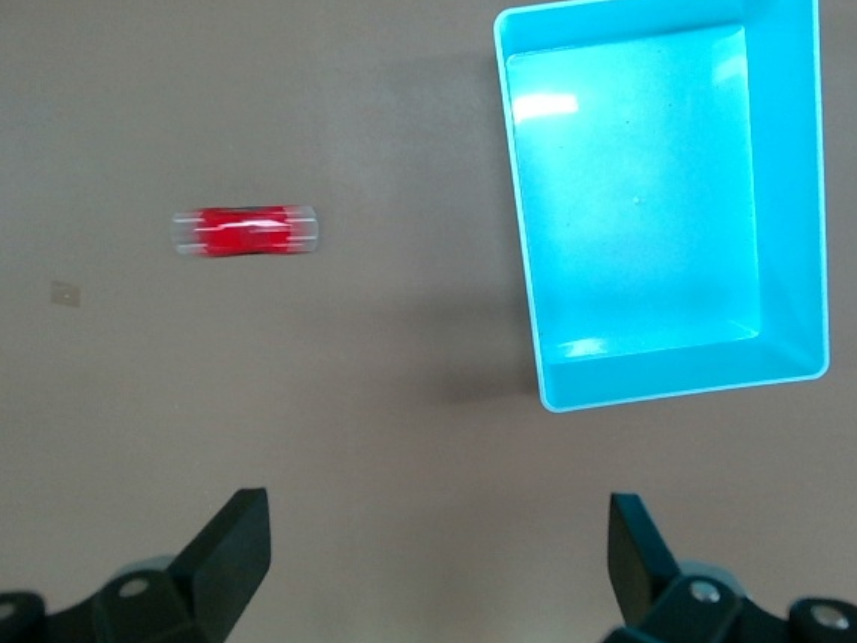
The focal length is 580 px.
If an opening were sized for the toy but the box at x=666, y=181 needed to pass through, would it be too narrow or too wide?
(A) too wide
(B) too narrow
(B) too narrow
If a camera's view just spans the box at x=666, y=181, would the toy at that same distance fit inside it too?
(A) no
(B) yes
(B) yes
